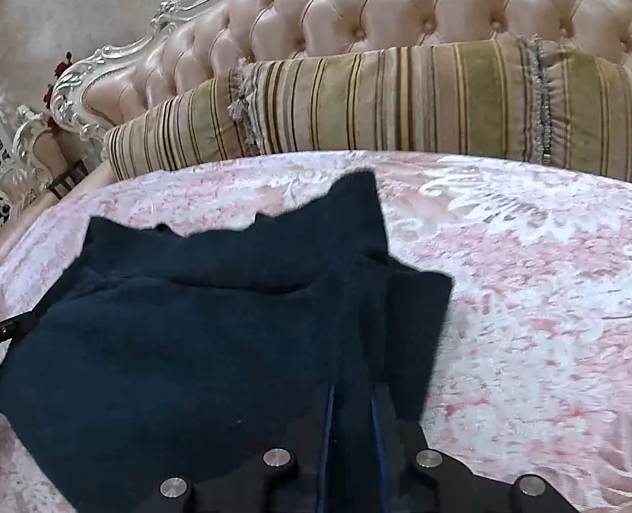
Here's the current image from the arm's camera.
The depth of the pink bedspread at 602,343 is 12.4cm.
The nearer to the camera, of the garment at 178,343 and the point at 423,340, is the point at 423,340.
In the depth comparison of the point at 446,429 and the point at 188,121, the closer one is the point at 446,429.
From the camera's viewpoint, the closer of the point at 273,491 and the point at 130,420 is the point at 273,491.
The real-world distance between the pink bedspread at 602,343 and the point at 130,420 is approximately 25.2cm.
The depth of the point at 583,144 exceeds that of the point at 153,240 by 11.6cm.
